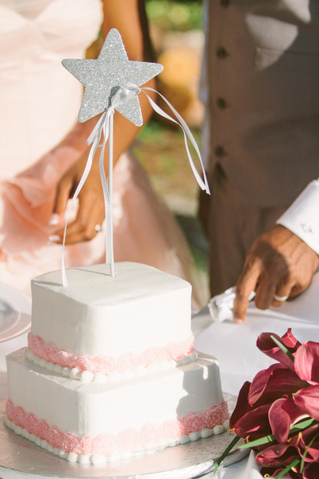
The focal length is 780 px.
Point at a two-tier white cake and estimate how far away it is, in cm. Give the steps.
Position in the image: (112, 366)
Edges: (9, 355), (219, 379)
Size in the image = sqrt((219 - 9)^2 + (379 - 355)^2) = 211 px
Actual size ≈ 27.3 cm
Distance from the camera = focal length * actual size / size in the image = 780 * 27.3 / 211 = 100.9 cm
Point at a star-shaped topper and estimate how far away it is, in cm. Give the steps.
Position in the image: (110, 79)
Edges: (78, 116), (148, 62)
Size in the image = sqrt((148 - 78)^2 + (116 - 62)^2) = 88 px
Actual size ≈ 11.9 cm
Distance from the camera = focal length * actual size / size in the image = 780 * 11.9 / 88 = 105.5 cm
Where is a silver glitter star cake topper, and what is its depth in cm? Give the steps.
Position in the image: (119, 96)
Edges: (112, 277), (117, 30)
Size in the image = sqrt((117 - 112)^2 + (277 - 30)^2) = 247 px
Actual size ≈ 33.1 cm
Distance from the camera = focal length * actual size / size in the image = 780 * 33.1 / 247 = 104.5 cm
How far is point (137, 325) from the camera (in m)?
0.991
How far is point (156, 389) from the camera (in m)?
0.993
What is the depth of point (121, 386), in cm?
97.0
